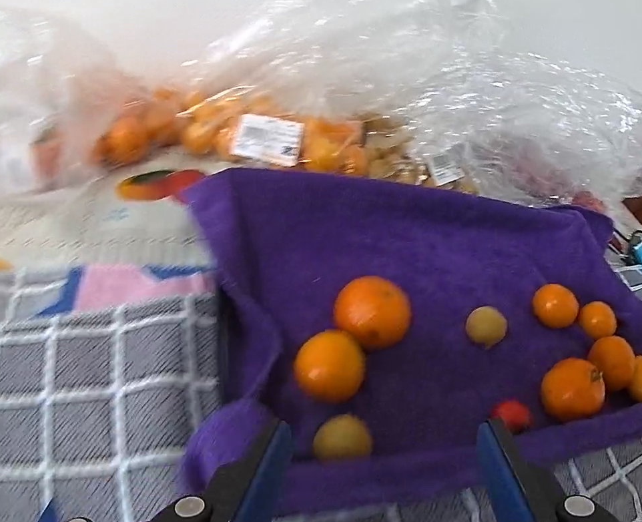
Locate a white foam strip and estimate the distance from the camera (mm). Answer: Not in frame
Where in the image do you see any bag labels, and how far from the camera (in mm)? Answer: (269, 141), 331 millimetres
